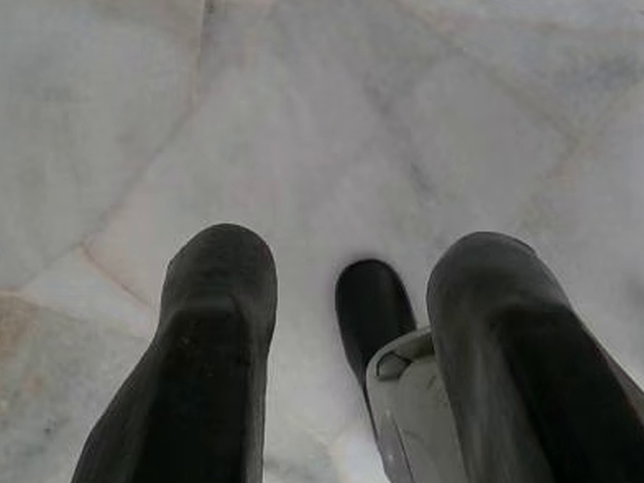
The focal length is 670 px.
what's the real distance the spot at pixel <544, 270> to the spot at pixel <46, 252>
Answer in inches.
24.2 in.
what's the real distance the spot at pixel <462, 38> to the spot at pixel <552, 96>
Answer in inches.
3.8 in.
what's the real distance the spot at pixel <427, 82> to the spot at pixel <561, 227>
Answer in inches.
7.1 in.
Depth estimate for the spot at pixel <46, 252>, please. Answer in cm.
63.7 cm.
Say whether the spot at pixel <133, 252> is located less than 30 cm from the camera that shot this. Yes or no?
No.
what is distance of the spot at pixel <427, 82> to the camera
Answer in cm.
61.1 cm.
